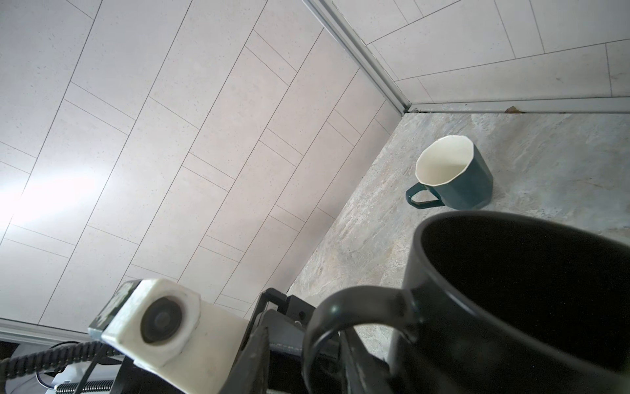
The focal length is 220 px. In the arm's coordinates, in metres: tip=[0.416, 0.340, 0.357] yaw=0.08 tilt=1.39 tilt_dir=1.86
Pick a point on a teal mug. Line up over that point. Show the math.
Teal mug: pixel (469, 189)
Where the gripper would land: (301, 339)
Offset right in the image ~ 0.091 m
Offset up in the image ~ 0.222 m
Image right, in the arm's axes = (cos(yaw), sin(yaw)) = (cos(0.08), sin(0.08)) = (0.997, 0.080)
Image up, in the arm's axes = (-sin(yaw), cos(yaw)) = (-0.080, 0.997)
Move = offset right * image right + offset up * image up = 0.091 * (0.997, 0.080) + 0.222 * (-0.080, 0.997) = (0.073, 0.229) m
Goal = tip + move = (0.416, 0.340) + (0.073, 0.229) = (0.489, 0.569) m
Distance to move = sqrt(0.073**2 + 0.229**2) = 0.240 m
Lined up already (within 0.02 m)? 0.240 >= 0.02, so no
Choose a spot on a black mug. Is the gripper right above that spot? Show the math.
Black mug: pixel (552, 302)
Where the gripper would land: (301, 339)
Offset right in the image ~ 0.079 m
Offset up in the image ~ 0.009 m
Image right, in the arm's axes = (cos(yaw), sin(yaw)) = (cos(0.08), sin(0.08)) = (0.997, 0.080)
Image up, in the arm's axes = (-sin(yaw), cos(yaw)) = (-0.080, 0.997)
Move = offset right * image right + offset up * image up = 0.079 * (0.997, 0.080) + 0.009 * (-0.080, 0.997) = (0.078, 0.015) m
Goal = tip + move = (0.416, 0.340) + (0.078, 0.015) = (0.494, 0.355) m
Distance to move = sqrt(0.078**2 + 0.015**2) = 0.079 m
Lined up (within 0.02 m)? 0.079 >= 0.02, so no
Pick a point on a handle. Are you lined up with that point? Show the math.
Handle: pixel (427, 204)
Where the gripper would land: (301, 339)
Offset right in the image ~ 0.032 m
Offset up in the image ~ 0.261 m
Image right, in the arm's axes = (cos(yaw), sin(yaw)) = (cos(0.08), sin(0.08)) = (0.997, 0.080)
Image up, in the arm's axes = (-sin(yaw), cos(yaw)) = (-0.080, 0.997)
Move = offset right * image right + offset up * image up = 0.032 * (0.997, 0.080) + 0.261 * (-0.080, 0.997) = (0.011, 0.263) m
Goal = tip + move = (0.416, 0.340) + (0.011, 0.263) = (0.427, 0.603) m
Distance to move = sqrt(0.011**2 + 0.263**2) = 0.263 m
Lined up (within 0.02 m)? 0.263 >= 0.02, so no
